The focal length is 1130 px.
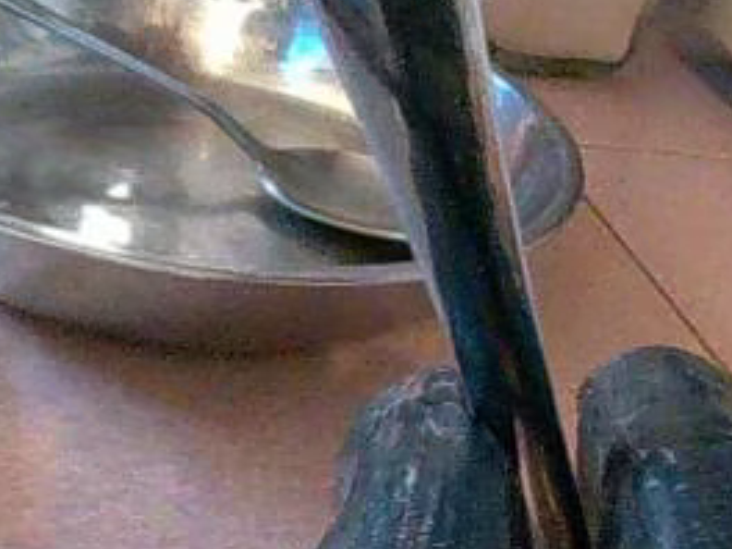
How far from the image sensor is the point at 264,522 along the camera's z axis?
19.0 cm

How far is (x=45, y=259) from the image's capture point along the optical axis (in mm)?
196

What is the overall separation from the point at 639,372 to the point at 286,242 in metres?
0.18

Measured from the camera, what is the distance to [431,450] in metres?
0.08

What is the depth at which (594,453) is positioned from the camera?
0.08 metres

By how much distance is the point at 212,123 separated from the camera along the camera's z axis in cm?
29.8

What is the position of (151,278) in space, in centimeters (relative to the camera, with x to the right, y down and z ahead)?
(-3.7, 0.1, 19.6)

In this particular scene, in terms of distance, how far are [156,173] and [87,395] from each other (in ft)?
0.28

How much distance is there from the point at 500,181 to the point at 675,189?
29.4 centimetres

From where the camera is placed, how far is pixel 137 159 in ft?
0.92

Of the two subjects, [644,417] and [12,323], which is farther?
[12,323]

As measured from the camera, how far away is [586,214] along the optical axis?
322mm

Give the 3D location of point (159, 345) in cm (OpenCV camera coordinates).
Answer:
(-4.1, 1.4, 22.4)

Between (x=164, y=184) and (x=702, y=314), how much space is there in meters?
0.14

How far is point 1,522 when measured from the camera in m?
0.18

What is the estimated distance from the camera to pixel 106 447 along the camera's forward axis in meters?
0.20

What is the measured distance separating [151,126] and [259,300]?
105 mm

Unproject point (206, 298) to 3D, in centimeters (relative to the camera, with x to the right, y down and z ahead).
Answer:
(-2.8, 0.4, 20.1)

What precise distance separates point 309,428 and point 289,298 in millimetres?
27
